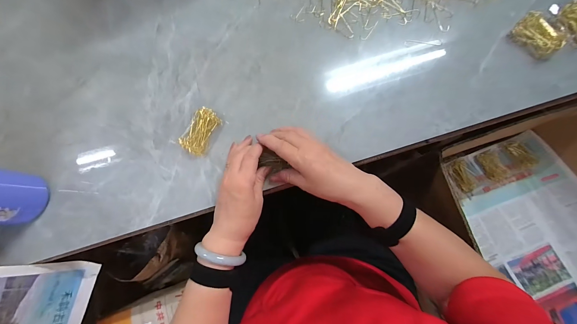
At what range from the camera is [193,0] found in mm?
462

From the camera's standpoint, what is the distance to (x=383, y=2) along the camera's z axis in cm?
45.0

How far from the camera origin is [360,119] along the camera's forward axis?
1.312 ft

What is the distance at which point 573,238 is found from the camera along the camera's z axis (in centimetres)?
58.0

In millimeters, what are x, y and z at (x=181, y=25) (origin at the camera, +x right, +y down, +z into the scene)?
(-190, -243, 448)

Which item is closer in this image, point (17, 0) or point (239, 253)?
point (239, 253)

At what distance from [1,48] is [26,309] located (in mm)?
447

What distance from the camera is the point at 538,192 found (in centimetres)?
60.5

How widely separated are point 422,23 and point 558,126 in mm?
480

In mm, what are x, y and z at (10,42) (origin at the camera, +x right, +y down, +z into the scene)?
(-500, -214, 452)

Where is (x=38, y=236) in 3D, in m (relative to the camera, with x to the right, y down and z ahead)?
(-0.374, 0.111, 0.376)

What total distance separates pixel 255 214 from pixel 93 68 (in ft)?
1.280

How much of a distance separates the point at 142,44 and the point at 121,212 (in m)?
0.289

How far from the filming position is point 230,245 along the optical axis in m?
0.320

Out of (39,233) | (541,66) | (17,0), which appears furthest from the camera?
(17,0)

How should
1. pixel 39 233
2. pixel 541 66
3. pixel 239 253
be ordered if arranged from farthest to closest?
pixel 541 66, pixel 39 233, pixel 239 253

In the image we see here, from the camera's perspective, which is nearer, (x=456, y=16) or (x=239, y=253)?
(x=239, y=253)

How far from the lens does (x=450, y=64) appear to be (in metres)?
0.412

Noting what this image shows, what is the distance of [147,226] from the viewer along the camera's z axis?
0.369m

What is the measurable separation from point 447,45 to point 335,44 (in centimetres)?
18.6

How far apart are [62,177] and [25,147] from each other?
3.41 inches

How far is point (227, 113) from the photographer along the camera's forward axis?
0.408m

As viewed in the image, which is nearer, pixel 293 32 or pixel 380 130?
pixel 380 130
